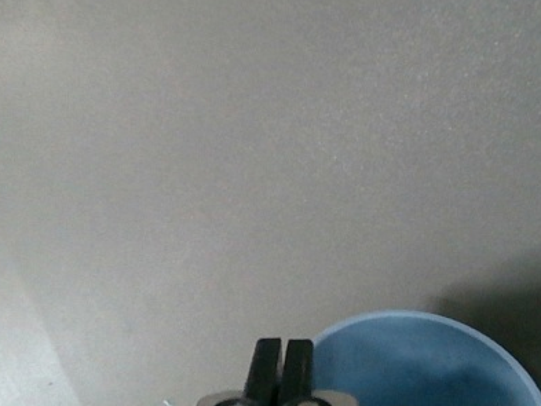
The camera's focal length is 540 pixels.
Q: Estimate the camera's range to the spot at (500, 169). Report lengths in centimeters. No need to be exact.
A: 17 cm
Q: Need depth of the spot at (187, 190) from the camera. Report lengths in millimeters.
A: 283 mm
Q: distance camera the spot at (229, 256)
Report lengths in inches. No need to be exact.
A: 11 in
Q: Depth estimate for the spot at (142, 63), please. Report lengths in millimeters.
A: 280 mm
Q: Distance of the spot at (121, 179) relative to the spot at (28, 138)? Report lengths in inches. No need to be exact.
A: 5 in
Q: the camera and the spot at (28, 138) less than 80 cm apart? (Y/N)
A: Y
